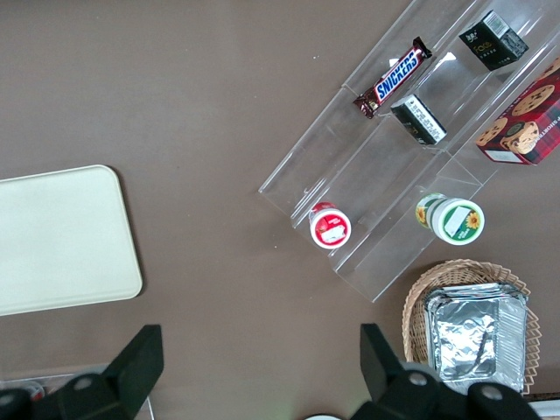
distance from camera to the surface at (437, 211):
39.9 cm
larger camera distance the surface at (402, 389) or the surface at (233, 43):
the surface at (233, 43)
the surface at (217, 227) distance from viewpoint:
63.2 cm
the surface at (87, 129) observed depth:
60.4 cm
